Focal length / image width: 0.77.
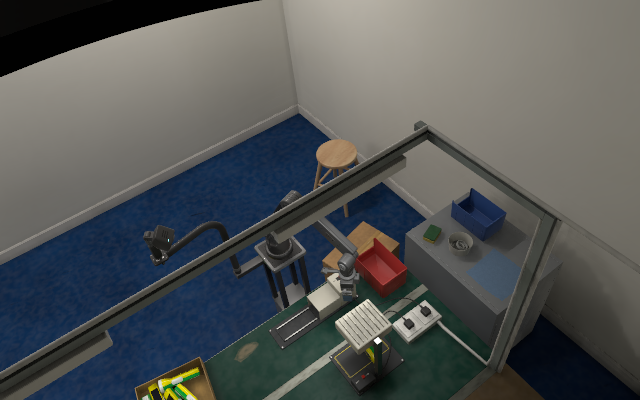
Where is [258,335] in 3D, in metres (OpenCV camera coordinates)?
(-0.282, 0.621, 2.272)

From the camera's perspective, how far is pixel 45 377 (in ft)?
3.98

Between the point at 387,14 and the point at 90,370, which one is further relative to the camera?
the point at 90,370

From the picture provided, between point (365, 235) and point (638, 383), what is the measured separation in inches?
65.99

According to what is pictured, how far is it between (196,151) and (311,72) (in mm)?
1165

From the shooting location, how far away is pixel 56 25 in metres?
0.02

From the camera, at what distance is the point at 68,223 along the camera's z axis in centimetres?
382.8

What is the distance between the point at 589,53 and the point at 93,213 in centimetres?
352.3

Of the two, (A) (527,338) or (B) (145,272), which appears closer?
(A) (527,338)

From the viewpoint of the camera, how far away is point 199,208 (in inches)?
153.09

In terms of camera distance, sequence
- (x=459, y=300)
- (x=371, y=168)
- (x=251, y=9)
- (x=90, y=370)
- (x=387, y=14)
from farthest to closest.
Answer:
(x=251, y=9), (x=90, y=370), (x=387, y=14), (x=459, y=300), (x=371, y=168)

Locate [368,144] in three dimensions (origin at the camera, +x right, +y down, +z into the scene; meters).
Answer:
(0.373, -0.426, 3.808)

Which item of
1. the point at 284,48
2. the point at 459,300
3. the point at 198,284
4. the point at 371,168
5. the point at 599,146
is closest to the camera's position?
the point at 371,168

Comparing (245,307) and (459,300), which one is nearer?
(459,300)

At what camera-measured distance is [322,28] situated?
3529 mm

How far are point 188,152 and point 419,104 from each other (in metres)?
2.04

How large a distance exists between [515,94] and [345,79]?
4.953ft

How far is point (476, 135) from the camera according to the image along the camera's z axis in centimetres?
272.6

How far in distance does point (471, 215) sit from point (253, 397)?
4.761ft

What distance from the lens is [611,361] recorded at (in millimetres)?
2697

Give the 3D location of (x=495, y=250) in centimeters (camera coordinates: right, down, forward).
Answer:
(88.8, 25.6, 250.9)

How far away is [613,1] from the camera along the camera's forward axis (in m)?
1.77

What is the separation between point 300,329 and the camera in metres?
2.25
